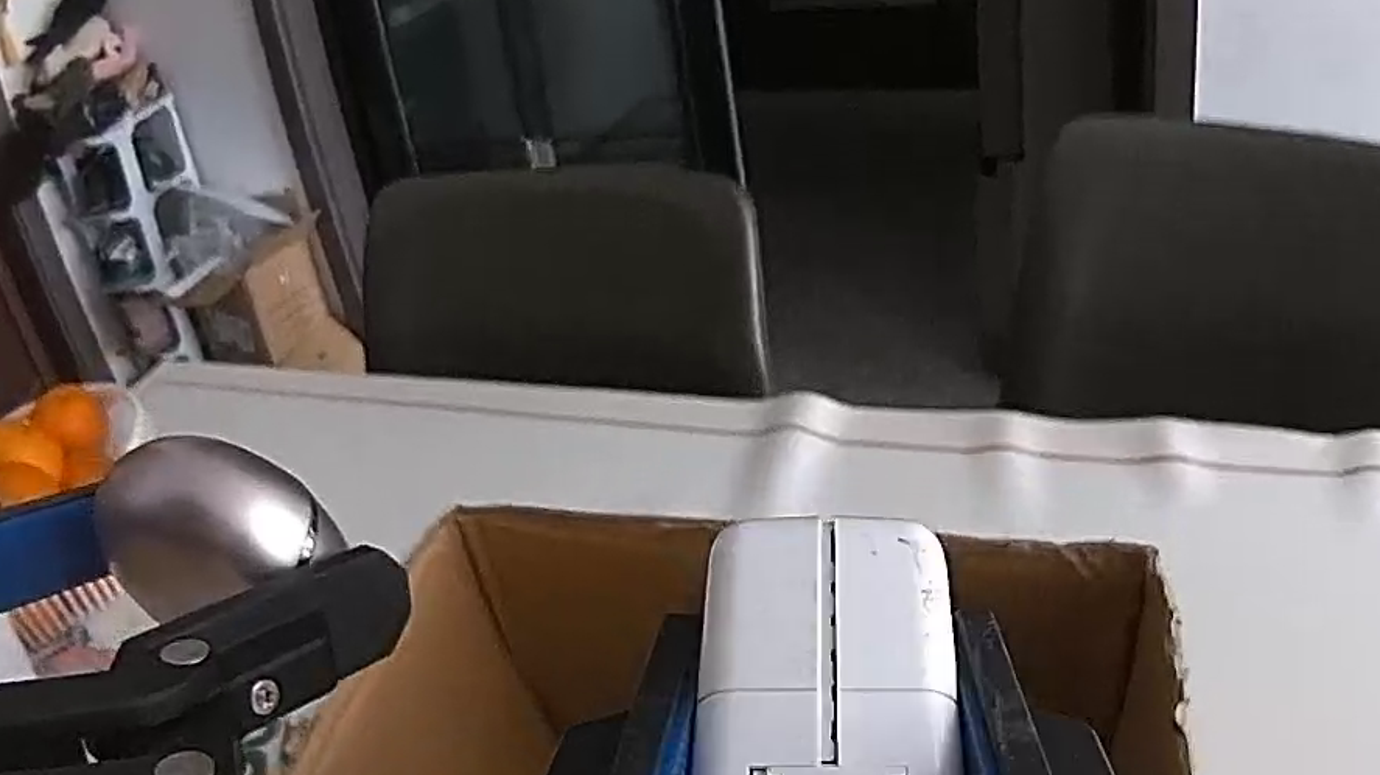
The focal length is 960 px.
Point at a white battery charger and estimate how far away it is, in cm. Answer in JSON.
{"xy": [823, 766], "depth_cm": 9.1}
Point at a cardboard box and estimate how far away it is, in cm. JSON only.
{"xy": [269, 310], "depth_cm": 163.6}
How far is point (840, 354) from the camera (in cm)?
198.7
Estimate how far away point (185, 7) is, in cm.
145.9
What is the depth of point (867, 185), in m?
2.67
